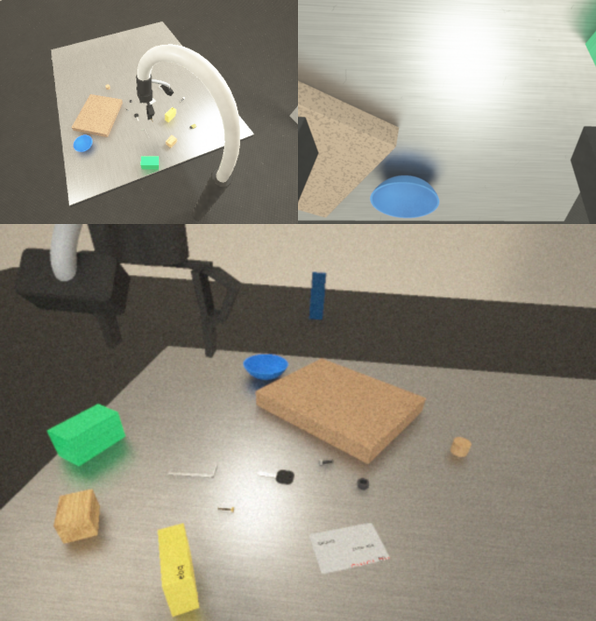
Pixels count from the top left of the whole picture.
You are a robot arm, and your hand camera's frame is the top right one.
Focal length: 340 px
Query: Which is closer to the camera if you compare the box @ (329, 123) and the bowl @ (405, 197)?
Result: The box
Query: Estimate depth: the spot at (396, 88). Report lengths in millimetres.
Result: 382 millimetres
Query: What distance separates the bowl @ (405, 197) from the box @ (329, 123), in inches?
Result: 8.2 inches
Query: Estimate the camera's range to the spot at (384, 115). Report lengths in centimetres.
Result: 41.3 centimetres
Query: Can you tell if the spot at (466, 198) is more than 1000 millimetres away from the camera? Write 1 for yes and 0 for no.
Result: 0
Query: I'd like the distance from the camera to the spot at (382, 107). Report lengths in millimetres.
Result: 402 millimetres
